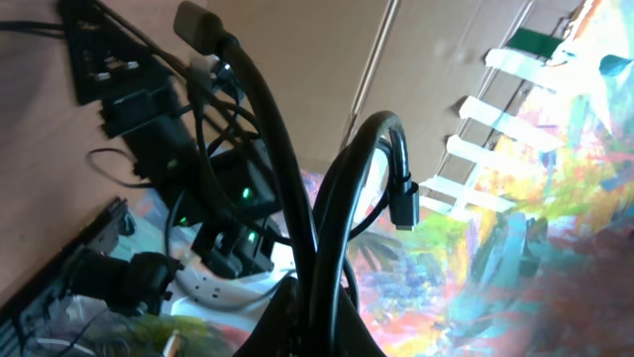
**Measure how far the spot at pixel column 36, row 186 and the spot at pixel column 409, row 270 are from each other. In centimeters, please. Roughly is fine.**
Close to 114 centimeters.

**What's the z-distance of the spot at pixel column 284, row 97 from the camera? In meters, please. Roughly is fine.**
Its depth is about 0.90 meters.

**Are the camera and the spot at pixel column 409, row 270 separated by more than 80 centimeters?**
Yes.

